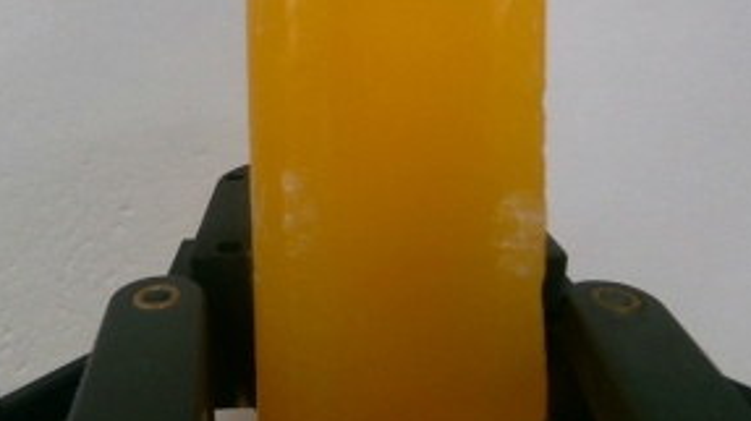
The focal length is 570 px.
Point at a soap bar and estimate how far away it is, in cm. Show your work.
Location: (396, 32)
Edges: (255, 235), (542, 235)
Span in the image = 542 − 255 = 287 px
True span ≈ 3.6 cm
Depth = focal length × true span ÷ span in the image = 570 × 3.6 ÷ 287 = 7.1 cm
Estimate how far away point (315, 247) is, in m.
0.070
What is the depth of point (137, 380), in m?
0.062
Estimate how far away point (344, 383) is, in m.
0.072
